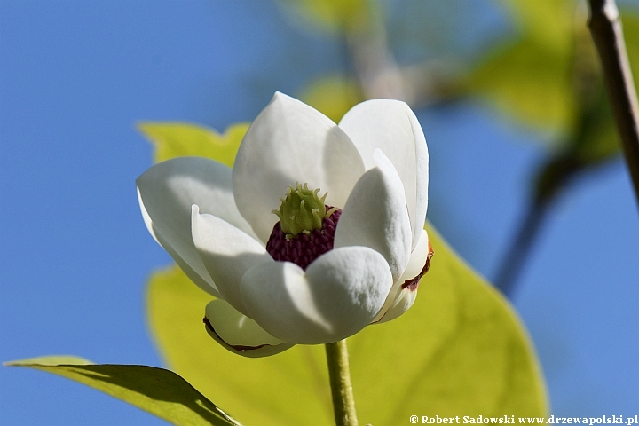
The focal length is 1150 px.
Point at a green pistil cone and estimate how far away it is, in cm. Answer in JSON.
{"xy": [301, 210], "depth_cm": 32.0}
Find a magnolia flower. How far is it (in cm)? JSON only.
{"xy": [299, 224], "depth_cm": 32.0}
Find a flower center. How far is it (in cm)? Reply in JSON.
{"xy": [303, 227], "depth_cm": 32.1}
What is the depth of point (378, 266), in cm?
27.5
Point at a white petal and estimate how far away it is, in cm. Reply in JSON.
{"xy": [318, 295], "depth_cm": 27.4}
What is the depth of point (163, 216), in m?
0.317
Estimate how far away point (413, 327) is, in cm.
35.1
